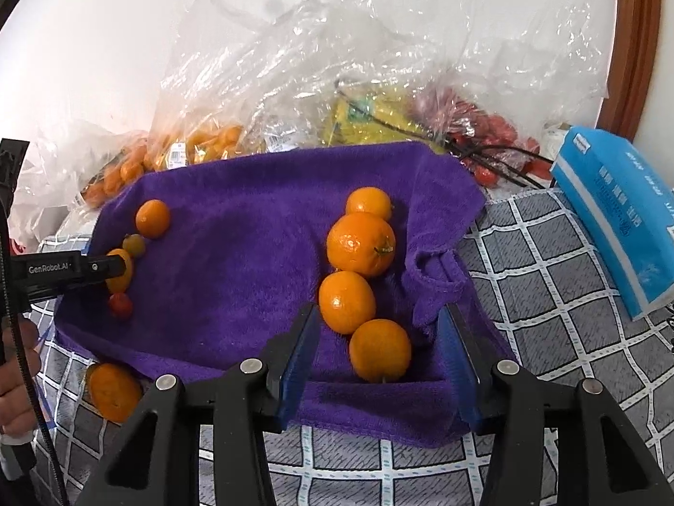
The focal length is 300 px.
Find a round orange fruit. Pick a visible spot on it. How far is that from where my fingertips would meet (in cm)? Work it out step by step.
Where the fingertips would meet: at (381, 316), depth ≈ 12.9 cm
Round orange fruit: at (362, 242), depth ≈ 17.3 cm
Ahead = object depth - fingertip depth = 17.3 - 12.9 = 4.4 cm
Right of the fingertips ≈ -1.1 cm
Down from the fingertips ≈ -3.2 cm
Distance = √(ahead² + right² + down²) = √(4.4² + (-1.1)² + (-3.2)²) = 5.6 cm
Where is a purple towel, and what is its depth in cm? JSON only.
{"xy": [228, 279], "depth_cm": 20.1}
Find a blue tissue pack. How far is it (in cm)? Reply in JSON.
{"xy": [597, 166], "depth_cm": 17.8}
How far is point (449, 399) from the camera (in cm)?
11.4
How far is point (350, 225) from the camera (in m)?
0.180
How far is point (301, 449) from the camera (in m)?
0.123
